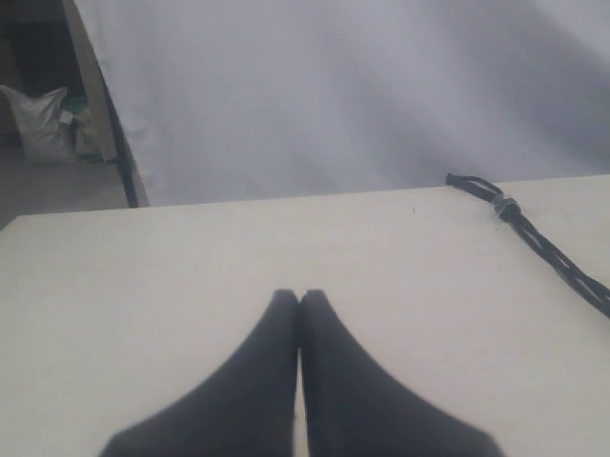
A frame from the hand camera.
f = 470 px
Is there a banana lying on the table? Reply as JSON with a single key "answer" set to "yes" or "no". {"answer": "no"}
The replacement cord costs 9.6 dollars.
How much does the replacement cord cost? The replacement cord costs 9.6 dollars.
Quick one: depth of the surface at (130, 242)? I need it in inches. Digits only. 24.7
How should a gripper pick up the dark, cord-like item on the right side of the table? Grip it gently around the bundled part and lift slowly so that it doesn't snag or pull tight.
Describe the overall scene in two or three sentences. A pale, mostly bare tabletop fills much of the view, with a dark cord-like bundle on its right side and dark gripper fingers at the bottom. A whitish sheet hangs behind the table. At the far left, pale sacks can be seen in the background.
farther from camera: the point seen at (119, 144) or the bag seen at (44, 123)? bag
